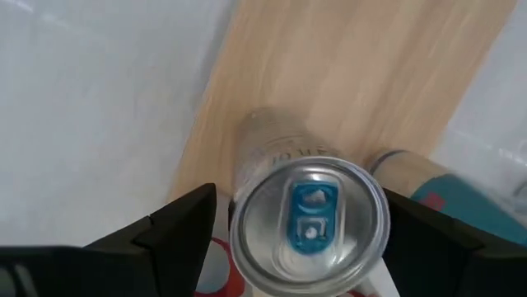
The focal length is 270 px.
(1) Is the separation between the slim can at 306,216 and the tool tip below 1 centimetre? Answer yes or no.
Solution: no
